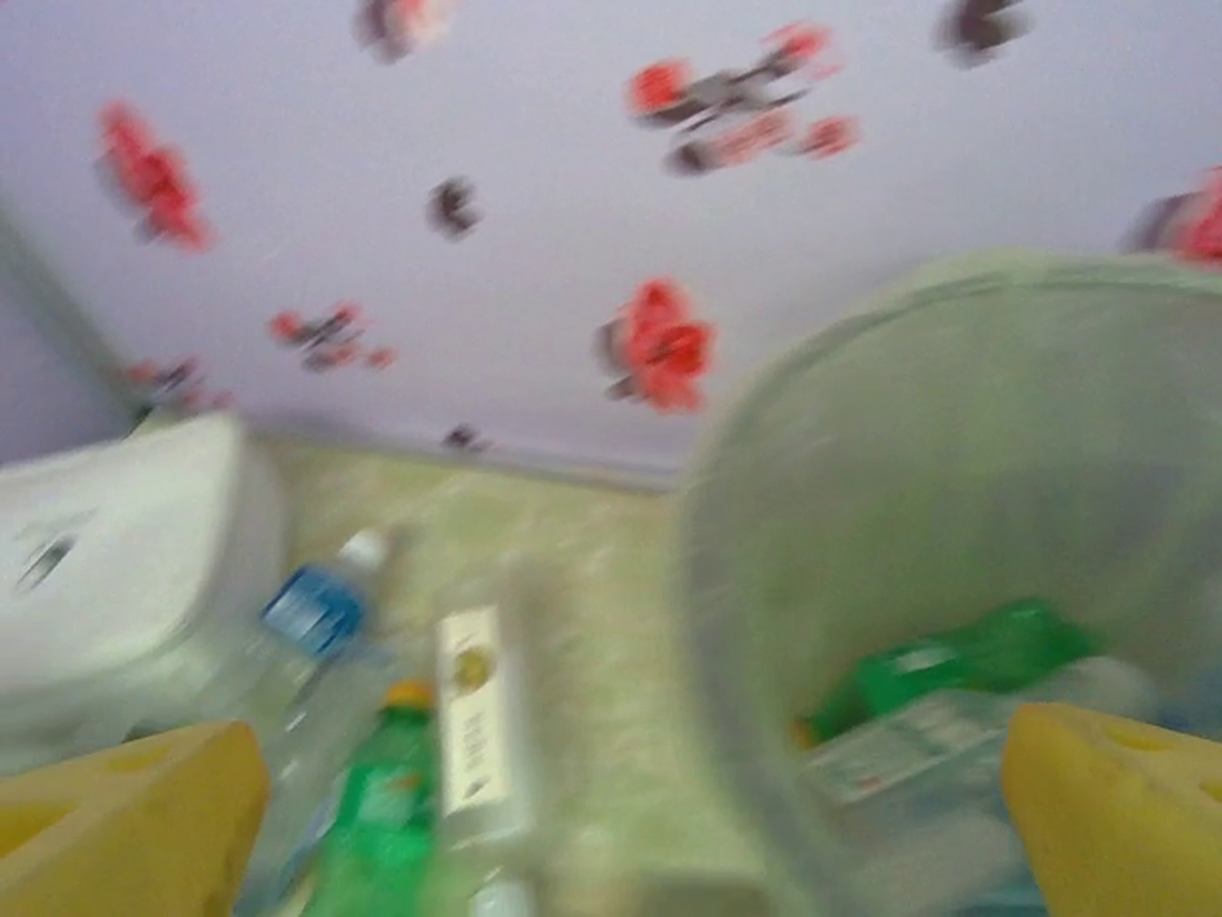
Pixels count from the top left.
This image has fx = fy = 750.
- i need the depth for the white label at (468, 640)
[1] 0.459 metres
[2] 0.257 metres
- 1
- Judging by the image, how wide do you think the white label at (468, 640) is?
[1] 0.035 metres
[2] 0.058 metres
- 1
